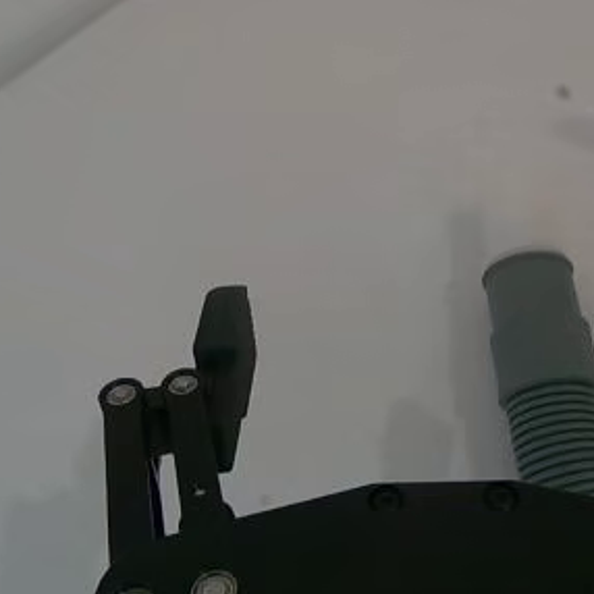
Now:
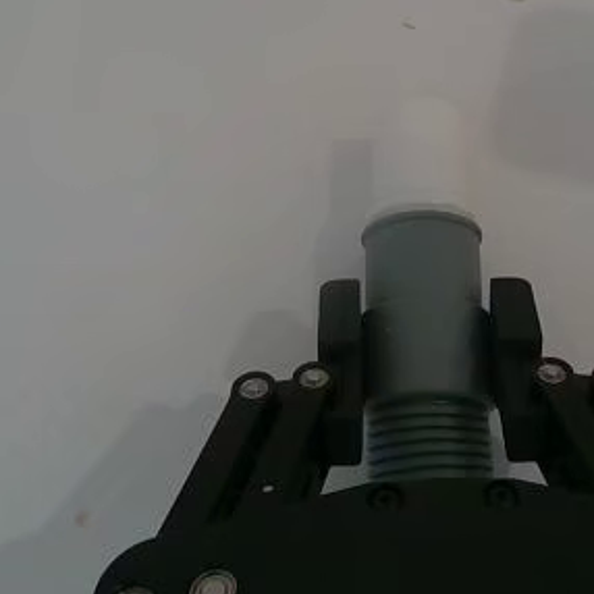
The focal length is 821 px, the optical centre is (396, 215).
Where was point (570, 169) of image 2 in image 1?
out of view
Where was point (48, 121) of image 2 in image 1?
[221, 220]
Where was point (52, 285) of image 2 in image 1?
hidden
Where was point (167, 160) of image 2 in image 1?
[309, 241]
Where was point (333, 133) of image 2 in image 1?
[431, 211]
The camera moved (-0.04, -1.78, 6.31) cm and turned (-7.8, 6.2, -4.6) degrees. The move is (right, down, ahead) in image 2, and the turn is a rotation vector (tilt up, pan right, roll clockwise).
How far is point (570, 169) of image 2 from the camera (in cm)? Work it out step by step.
In image 1: out of view, so can't triangulate
Depth ≈ 20.2 cm
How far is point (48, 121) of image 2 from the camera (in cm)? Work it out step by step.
In image 1: (221, 220)
Lens distortion: small
With the camera's turn undone = (221, 220) rotated by (7.8, -6.2, 4.6) degrees = (128, 88)
Shift in x = 128 - 48 = 80 px
Pixels from centre = 128 - 396 = -268 px
Depth = (focal length · move right - pixels from centre · move ahead) / shift = (821 · (-0.04) - (-268) · 6.31) / 80 = (-32.84 - (-1691.08)) / 80 = 1658.24 / 80 = 20.7 cm
